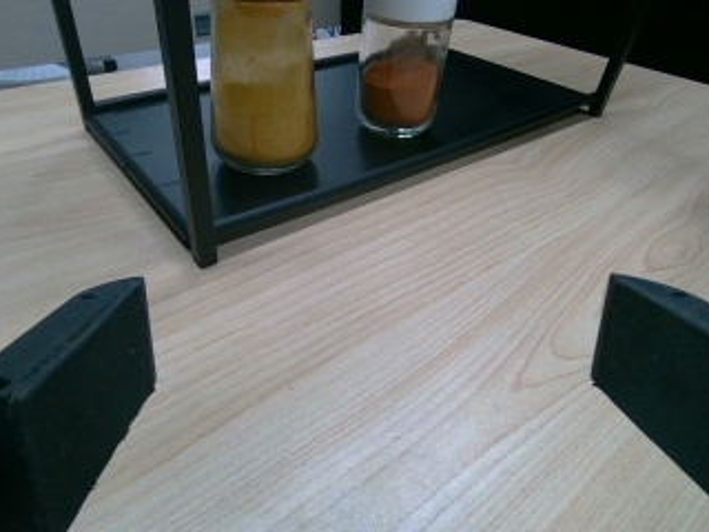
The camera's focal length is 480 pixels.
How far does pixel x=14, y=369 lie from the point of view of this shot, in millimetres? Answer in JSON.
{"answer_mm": 61}
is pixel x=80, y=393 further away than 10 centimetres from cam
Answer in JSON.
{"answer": false}
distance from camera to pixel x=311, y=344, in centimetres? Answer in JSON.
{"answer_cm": 25.0}
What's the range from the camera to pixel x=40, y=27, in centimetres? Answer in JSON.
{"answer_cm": 123.7}
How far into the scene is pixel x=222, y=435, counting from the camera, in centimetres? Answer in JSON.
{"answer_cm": 20.5}
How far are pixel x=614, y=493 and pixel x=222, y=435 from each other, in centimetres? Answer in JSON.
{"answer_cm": 16.4}
